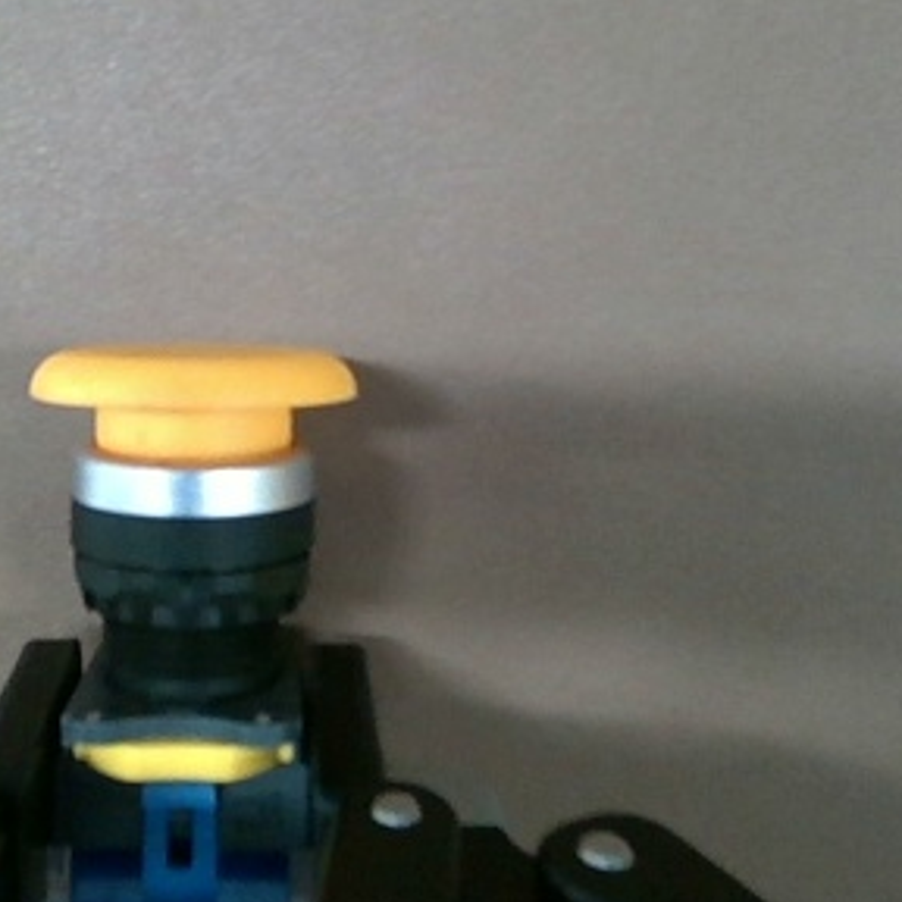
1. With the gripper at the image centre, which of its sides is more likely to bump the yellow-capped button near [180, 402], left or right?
left
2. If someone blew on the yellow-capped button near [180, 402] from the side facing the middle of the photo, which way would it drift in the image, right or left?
left
